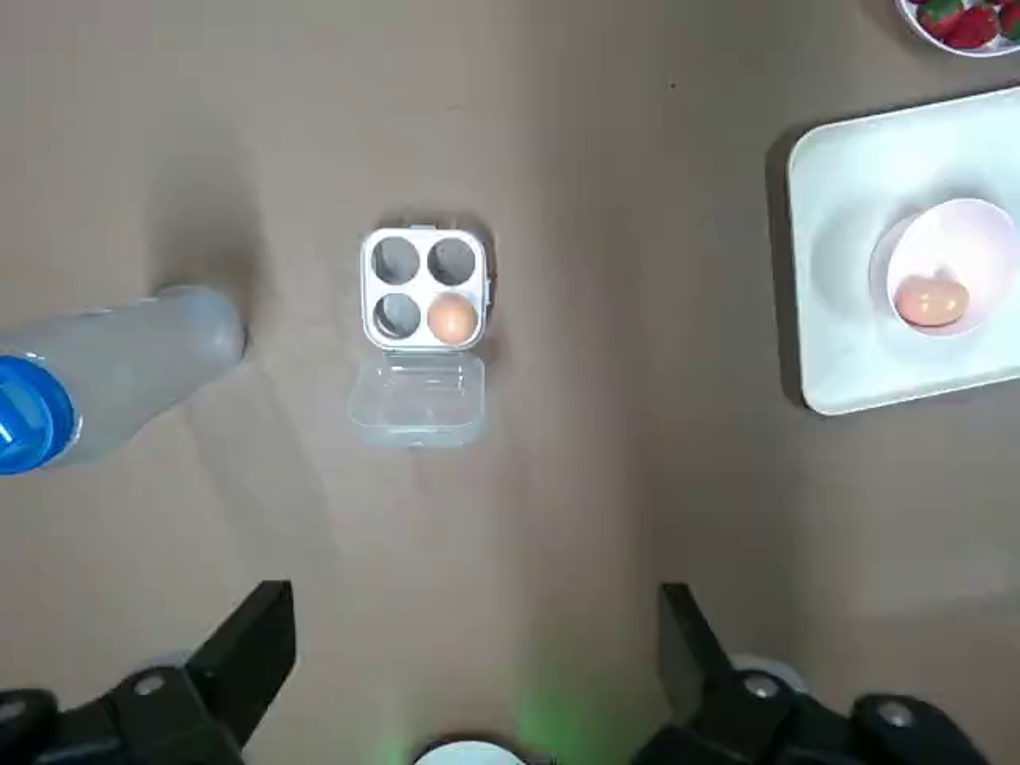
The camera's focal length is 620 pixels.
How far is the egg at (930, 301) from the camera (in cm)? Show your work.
Actual size: about 4.6 cm
Edge pixels: (930, 278), (930, 329)
Apparent size = 329 - 278 = 51 px
Distance = focal length * actual size / apparent size = 620 * 4.6 / 51 = 55.9 cm
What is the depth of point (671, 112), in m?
0.525
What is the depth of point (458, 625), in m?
0.639
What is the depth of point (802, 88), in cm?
52.6
